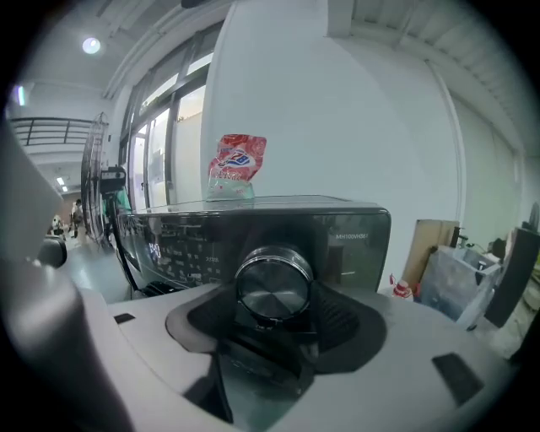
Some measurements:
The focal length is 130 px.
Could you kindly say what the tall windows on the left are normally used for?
Letting in daylight
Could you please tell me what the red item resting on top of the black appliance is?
A red plastic package
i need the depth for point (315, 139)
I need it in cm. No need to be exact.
75 cm from the camera.
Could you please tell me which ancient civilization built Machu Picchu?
The Inca
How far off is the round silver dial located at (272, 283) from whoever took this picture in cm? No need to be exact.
Maybe 9 cm.
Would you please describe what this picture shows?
A wide-angle view from a gripper facing a black appliance with a round knob, in a bright room with white walls and tall windows.
